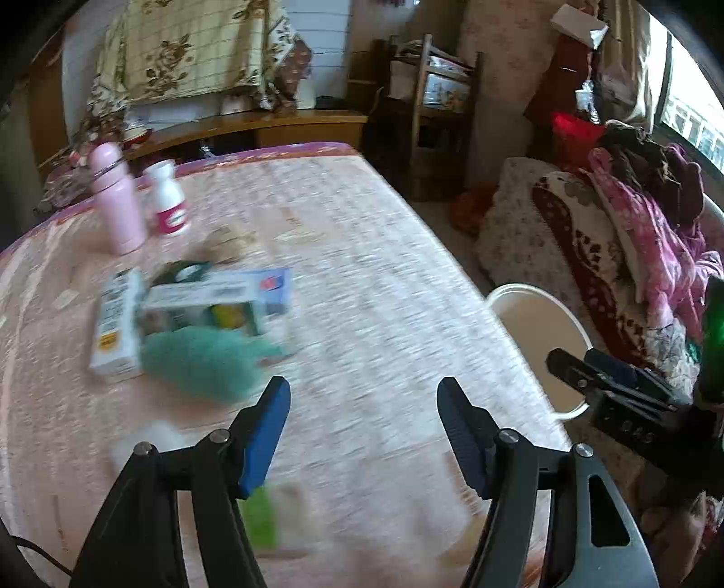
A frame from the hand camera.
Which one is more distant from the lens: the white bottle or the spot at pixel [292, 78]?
The spot at pixel [292, 78]
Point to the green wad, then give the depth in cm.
[203, 361], 16.4cm
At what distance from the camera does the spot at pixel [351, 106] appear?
Roughly 131.3cm
